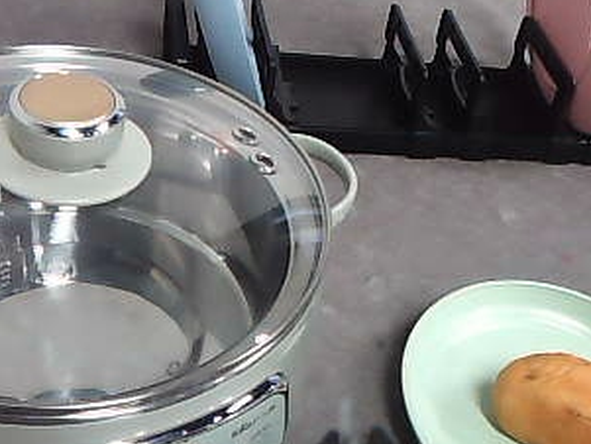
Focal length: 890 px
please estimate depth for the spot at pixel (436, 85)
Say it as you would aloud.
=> Seventy-nine centimetres.
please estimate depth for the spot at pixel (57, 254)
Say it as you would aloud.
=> Fifty-two centimetres.
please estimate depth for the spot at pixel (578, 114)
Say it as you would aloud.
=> Seventy-three centimetres.
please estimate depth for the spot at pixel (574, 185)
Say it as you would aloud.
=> Seventy-four centimetres.
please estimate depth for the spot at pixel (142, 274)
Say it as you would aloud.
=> Fifty-three centimetres.
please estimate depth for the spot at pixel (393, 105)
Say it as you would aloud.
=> Seventy-seven centimetres.
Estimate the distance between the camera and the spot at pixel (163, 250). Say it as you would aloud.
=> Fifty-four centimetres.
